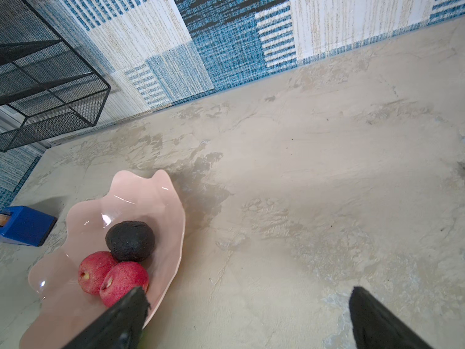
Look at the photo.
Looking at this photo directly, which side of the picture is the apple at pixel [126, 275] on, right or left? left
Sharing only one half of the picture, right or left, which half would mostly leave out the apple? right
